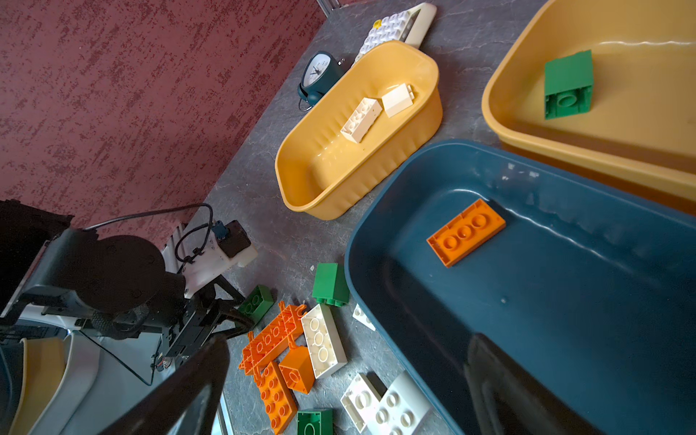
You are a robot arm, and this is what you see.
<question>Someone behind the camera is looking at the orange brick at [475, 225]. Which way should they turn their head to see the green brick at [330, 292], left or right?</question>
<answer>left</answer>
<question>Someone behind the camera is looking at the orange brick at [475, 225]. Which way should they turn their head to see the white block at [327, 355], left or right?</question>
<answer>left</answer>
